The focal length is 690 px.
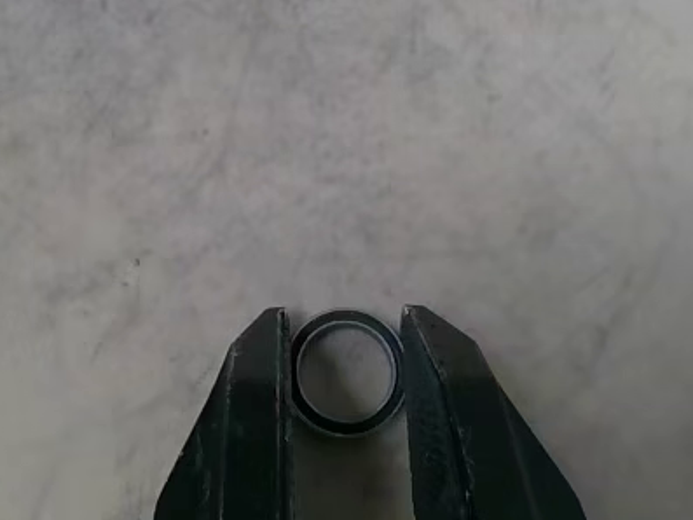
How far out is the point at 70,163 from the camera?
0.365 ft

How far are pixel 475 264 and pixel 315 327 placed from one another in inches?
1.06

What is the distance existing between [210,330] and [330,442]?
0.99 inches

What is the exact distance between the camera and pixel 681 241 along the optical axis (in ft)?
0.37

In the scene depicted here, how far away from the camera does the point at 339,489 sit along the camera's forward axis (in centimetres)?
10.1

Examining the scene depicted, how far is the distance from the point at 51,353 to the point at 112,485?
22 mm

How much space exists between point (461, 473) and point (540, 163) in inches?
2.40

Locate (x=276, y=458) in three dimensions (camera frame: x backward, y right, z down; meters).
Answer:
(-0.072, -0.007, 0.020)

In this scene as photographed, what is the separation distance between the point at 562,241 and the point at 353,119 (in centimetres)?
3.9

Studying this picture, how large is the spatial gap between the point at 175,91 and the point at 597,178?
72 millimetres

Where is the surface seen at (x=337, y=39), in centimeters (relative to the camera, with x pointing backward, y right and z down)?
(-12.1, -0.2, -3.9)

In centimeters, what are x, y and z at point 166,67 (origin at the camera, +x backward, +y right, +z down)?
(-11.8, -3.2, -3.4)

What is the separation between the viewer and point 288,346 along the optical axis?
97 millimetres

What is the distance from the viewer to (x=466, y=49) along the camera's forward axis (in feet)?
0.40

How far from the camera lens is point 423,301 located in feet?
0.36

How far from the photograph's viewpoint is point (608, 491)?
0.10 metres

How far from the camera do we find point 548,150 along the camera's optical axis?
117mm

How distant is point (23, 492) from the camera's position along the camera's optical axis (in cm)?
9.7
